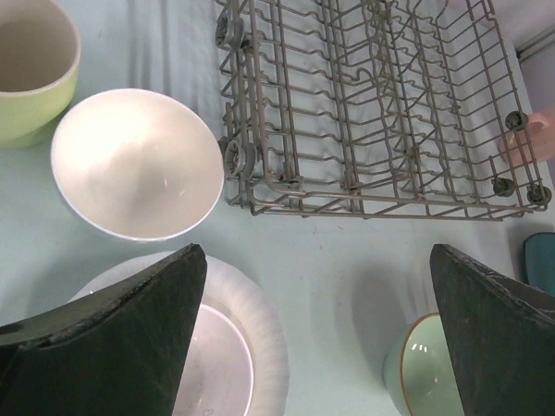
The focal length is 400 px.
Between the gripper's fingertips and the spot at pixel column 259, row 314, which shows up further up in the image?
the gripper's fingertips
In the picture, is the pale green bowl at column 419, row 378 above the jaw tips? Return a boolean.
false
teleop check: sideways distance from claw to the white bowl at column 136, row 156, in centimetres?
left by 15.4 centimetres
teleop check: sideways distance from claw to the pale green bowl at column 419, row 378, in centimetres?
right by 11.2 centimetres
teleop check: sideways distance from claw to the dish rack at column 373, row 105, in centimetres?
right by 7.7 centimetres
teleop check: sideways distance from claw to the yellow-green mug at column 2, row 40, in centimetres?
left by 20.7 centimetres
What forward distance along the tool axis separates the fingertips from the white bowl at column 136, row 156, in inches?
about 6.5 inches
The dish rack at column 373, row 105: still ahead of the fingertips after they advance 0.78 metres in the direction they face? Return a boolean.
false
